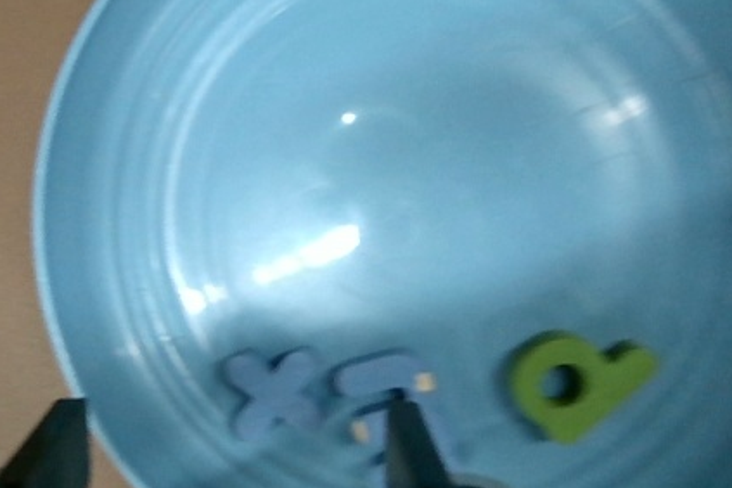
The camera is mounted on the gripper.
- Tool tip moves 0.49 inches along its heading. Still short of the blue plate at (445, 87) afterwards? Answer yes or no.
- yes
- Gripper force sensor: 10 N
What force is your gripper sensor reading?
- 10 N
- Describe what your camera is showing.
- I'm looking down at a shiny, round blue dish on a brown surface, with some blue letter-like pieces and a green one near the bottom of the view and dark gripper tips at the lower edge.
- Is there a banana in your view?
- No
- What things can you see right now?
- A round blue dish, blue letter-like pieces, a green letter-like piece, dark gripper tips
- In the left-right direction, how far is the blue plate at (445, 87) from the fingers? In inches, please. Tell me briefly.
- Around 2.2 inches to the right.
